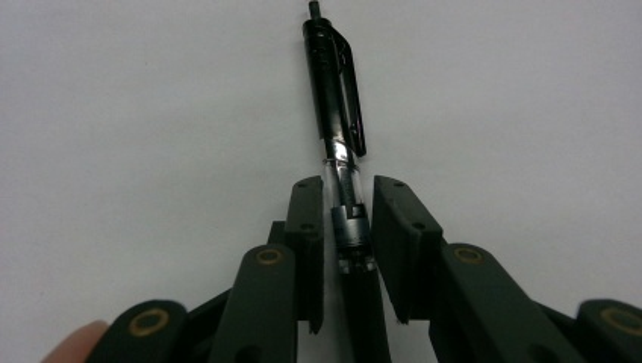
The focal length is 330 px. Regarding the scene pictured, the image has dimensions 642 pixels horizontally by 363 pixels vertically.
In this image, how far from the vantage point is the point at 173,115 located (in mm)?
117

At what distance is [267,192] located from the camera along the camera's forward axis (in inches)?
4.48

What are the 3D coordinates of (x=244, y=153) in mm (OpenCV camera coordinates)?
(-27, -10, 116)

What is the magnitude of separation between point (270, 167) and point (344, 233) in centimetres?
4.0

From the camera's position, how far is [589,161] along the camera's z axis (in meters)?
0.12

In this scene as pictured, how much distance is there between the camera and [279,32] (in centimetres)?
12.4

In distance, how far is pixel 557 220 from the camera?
0.374 feet

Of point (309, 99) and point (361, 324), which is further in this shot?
point (309, 99)

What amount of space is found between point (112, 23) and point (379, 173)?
114mm

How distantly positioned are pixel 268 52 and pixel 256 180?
0.05 m

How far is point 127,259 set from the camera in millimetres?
109

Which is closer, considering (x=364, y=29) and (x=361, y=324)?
(x=361, y=324)

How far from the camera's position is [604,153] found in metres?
0.12

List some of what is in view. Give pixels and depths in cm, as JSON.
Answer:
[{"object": "black retractable pen", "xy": [338, 114], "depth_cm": 9.5}]

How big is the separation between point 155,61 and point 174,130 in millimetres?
28

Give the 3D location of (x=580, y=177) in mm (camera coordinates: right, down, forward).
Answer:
(93, -1, 117)

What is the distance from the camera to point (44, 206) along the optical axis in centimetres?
11.1
